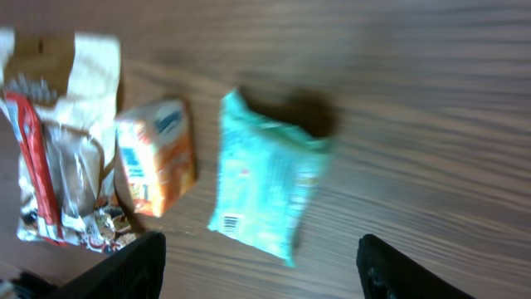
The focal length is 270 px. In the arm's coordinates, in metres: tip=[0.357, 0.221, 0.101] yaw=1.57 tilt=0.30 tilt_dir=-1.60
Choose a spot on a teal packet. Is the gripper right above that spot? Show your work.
Teal packet: at (274, 158)
Spot straight below the gripper: (301, 158)
Gap right in the picture ≈ -0.017 m
Gap up in the picture ≈ -0.004 m
Picture right, in the arm's axes = (cos(yaw), sin(yaw)) = (cos(1.57), sin(1.57)) = (0.001, 1.000)
Picture up, in the arm's axes = (-sin(yaw), cos(yaw)) = (-1.000, 0.001)
Move = gap right * picture right + gap up * picture up = -0.017 * (0.001, 1.000) + (-0.004) * (-1.000, 0.001) = (0.004, -0.017) m
Goal = tip + move = (0.357, 0.221) + (0.004, -0.017) = (0.361, 0.204) m
Length of the move = sqrt(0.004^2 + (-0.017)^2) = 0.017 m
Lined up (within 0.02 m)? 0.017 < 0.02, so yes
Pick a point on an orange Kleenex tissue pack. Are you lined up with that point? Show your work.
Orange Kleenex tissue pack: at (155, 149)
Spot straight below the gripper: (301, 158)
Gap right in the picture ≈ -0.093 m
Gap up in the picture ≈ -0.002 m
Picture right, in the arm's axes = (cos(yaw), sin(yaw)) = (cos(1.57), sin(1.57)) = (0.001, 1.000)
Picture up, in the arm's axes = (-sin(yaw), cos(yaw)) = (-1.000, 0.001)
Move = gap right * picture right + gap up * picture up = -0.093 * (0.001, 1.000) + (-0.002) * (-1.000, 0.001) = (0.002, -0.093) m
Goal = tip + move = (0.357, 0.221) + (0.002, -0.093) = (0.359, 0.128) m
Length of the move = sqrt(0.002^2 + (-0.093)^2) = 0.093 m
Lined up (within 0.02 m)? 0.093 >= 0.02, so no
